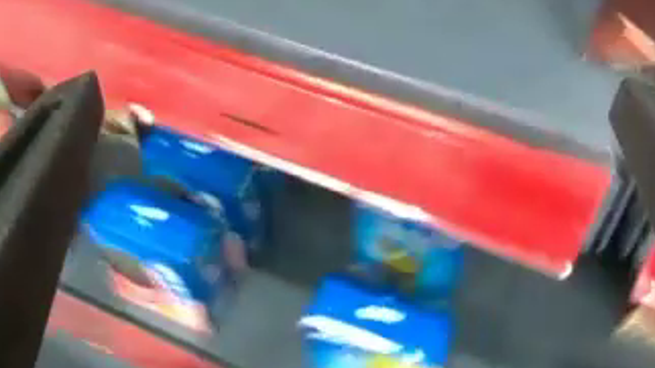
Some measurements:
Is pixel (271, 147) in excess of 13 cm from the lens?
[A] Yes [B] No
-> [A] Yes
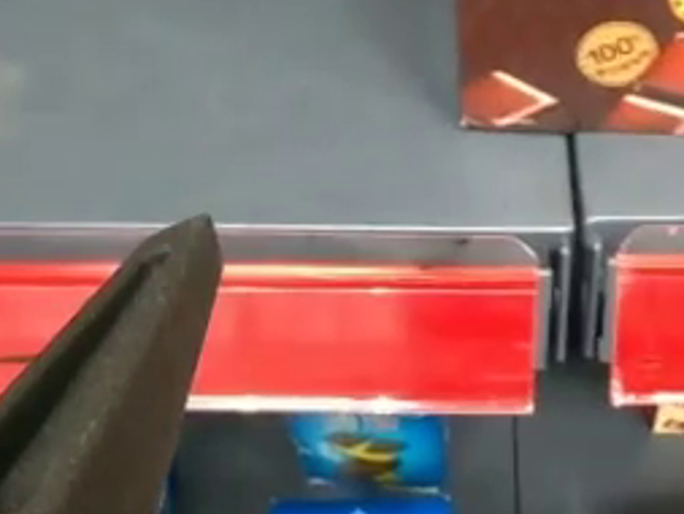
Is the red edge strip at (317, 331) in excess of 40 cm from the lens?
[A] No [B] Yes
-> [A] No
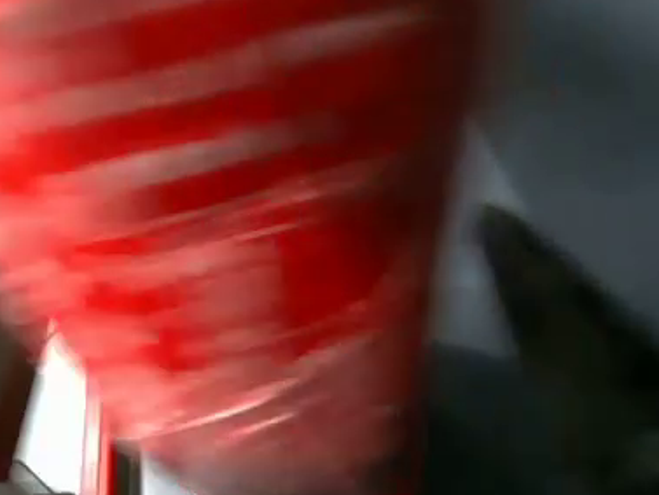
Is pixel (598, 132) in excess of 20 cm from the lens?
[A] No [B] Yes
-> [B] Yes
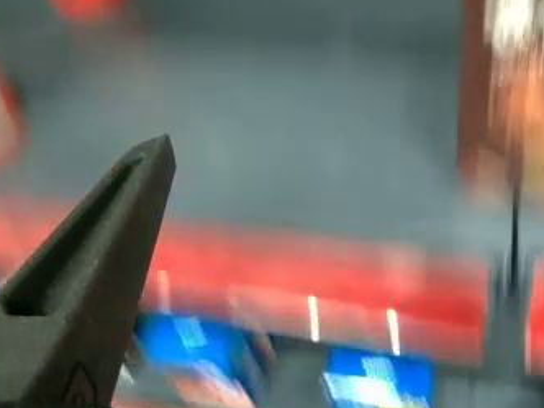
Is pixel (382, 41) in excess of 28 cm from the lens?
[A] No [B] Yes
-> [B] Yes
